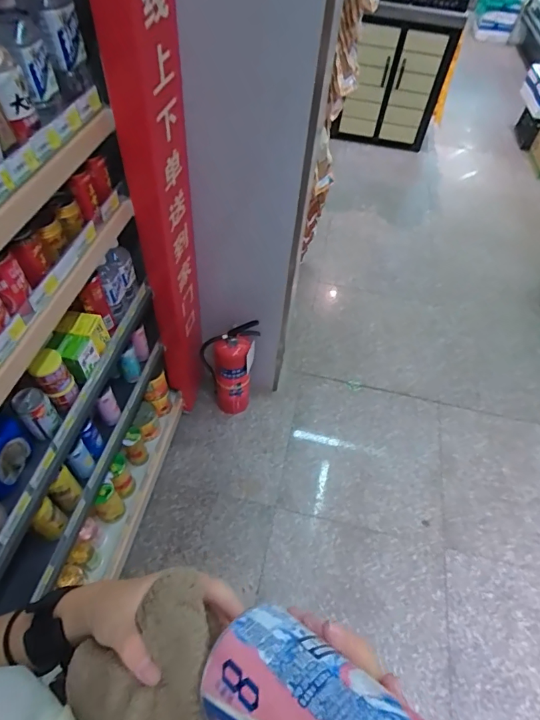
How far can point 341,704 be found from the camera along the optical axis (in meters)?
0.19

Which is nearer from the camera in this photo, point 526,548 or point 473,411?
point 526,548

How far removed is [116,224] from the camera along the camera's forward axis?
95.8 centimetres

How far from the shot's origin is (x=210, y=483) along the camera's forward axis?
1.59 m

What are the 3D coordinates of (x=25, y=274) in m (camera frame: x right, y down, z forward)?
(-0.430, -0.151, 0.756)

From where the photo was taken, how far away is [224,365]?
1531 mm

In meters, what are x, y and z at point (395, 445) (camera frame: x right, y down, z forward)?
(0.501, 0.343, 1.720)

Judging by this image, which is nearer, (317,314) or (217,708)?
(217,708)

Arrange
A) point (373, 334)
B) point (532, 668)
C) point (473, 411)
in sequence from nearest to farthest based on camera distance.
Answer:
point (532, 668) < point (473, 411) < point (373, 334)

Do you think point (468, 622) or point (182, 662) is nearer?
point (182, 662)

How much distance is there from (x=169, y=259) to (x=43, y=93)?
0.50 metres

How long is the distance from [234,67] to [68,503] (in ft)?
3.90

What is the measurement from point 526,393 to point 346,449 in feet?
3.11

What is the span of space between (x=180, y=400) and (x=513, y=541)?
1308mm

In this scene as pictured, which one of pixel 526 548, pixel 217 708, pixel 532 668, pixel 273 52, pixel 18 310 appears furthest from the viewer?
pixel 526 548

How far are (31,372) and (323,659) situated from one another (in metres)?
0.81

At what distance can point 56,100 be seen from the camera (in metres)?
0.73

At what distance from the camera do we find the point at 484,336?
7.116 feet

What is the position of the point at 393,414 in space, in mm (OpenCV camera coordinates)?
(525, 230, 1821)

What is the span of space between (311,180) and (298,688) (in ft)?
5.01

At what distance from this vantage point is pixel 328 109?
134.5 cm

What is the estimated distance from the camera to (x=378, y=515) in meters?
1.55

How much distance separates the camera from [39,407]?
847 millimetres
